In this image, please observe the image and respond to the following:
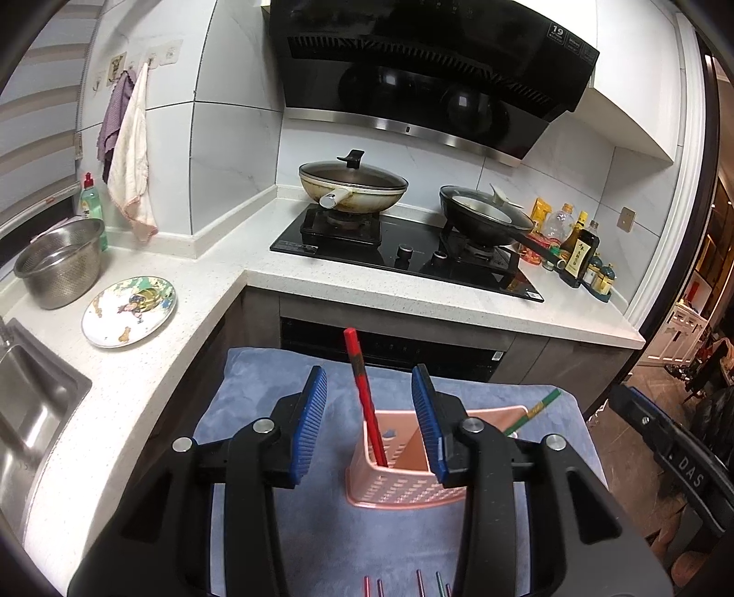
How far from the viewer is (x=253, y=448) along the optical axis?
0.07m

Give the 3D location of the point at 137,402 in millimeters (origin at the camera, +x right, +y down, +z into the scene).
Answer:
(-297, 135, 255)

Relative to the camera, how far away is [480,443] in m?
0.07

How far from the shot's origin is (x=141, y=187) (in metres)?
0.43

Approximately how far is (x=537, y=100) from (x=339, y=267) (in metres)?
0.79

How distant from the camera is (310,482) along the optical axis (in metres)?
0.29

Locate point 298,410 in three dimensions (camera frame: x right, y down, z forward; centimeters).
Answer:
(-2.3, 3.8, 8.7)

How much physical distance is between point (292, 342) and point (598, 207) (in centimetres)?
143.1

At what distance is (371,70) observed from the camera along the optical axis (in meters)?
0.66

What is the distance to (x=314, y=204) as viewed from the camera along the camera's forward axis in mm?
999

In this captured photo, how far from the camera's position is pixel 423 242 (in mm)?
874

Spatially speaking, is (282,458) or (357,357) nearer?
(282,458)

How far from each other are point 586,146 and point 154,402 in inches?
62.43

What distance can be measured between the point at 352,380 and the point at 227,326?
0.939 feet

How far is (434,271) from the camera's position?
70.6cm

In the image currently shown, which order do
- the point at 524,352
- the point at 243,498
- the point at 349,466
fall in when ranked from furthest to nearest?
the point at 524,352
the point at 349,466
the point at 243,498

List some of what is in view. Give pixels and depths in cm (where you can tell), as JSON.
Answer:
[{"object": "stove", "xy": [403, 256], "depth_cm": 70.1}, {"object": "blue mat", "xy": [321, 527], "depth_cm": 24.6}, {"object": "red chopstick", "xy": [362, 394], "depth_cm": 22.1}, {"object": "pink slotted holder", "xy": [403, 487], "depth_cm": 22.7}, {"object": "patterned plate", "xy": [129, 311], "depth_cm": 36.7}, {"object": "steel colander", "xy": [59, 261]}]

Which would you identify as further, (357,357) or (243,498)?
(357,357)
